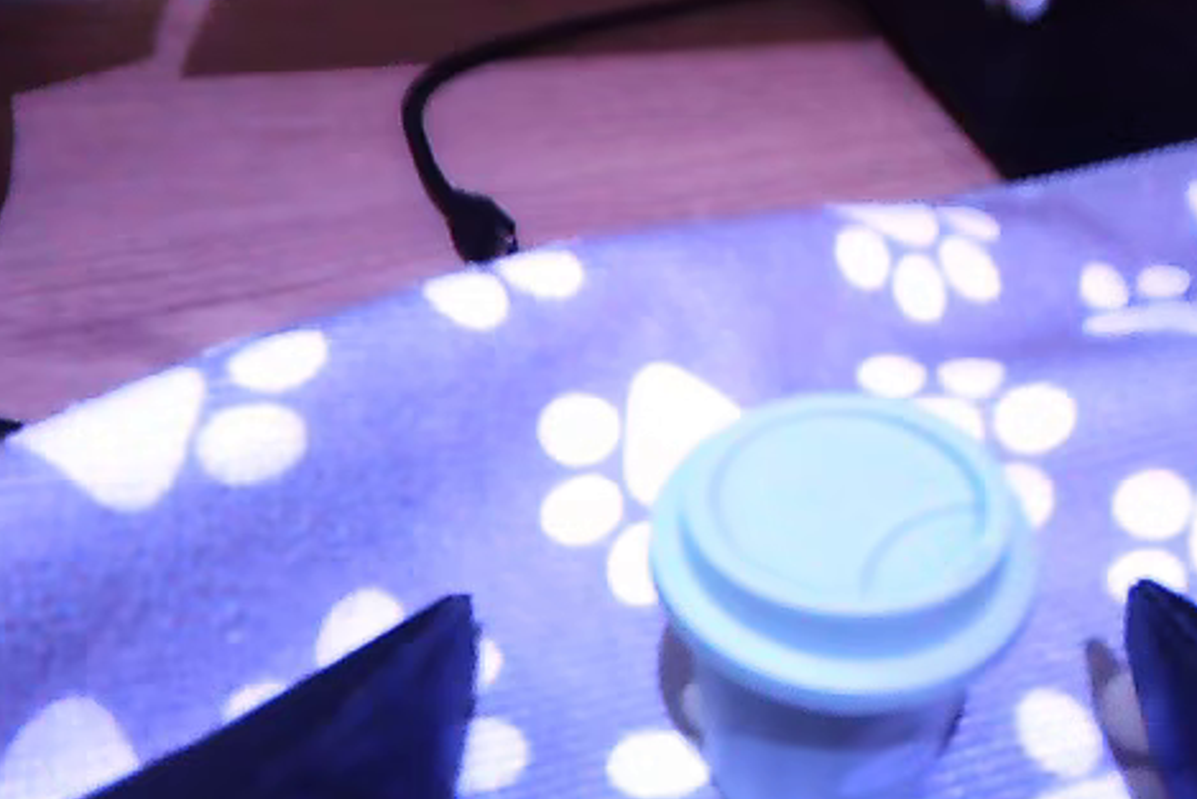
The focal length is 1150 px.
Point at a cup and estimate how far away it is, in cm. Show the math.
Location: (838, 542)
Edges: (693, 659), (1031, 562)
Size in pixels = sqrt((1031 - 693)^2 + (659 - 562)^2) = 352 px
Physical size ≈ 3.2 cm
Distance from the camera = focal length * physical size / size in pixels = 1150 * 3.2 / 352 = 10.5 cm
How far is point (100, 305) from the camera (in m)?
0.202
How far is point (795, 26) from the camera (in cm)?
31.6
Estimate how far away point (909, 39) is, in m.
0.293
